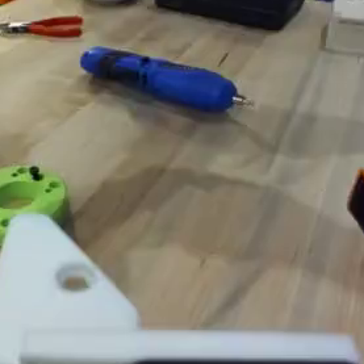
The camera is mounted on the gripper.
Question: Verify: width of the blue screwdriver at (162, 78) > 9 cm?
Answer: No

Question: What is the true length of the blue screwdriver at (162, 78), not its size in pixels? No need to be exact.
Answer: 22 cm

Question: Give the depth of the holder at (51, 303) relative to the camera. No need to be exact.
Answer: 13 cm

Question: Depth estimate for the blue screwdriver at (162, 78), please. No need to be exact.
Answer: 56 cm

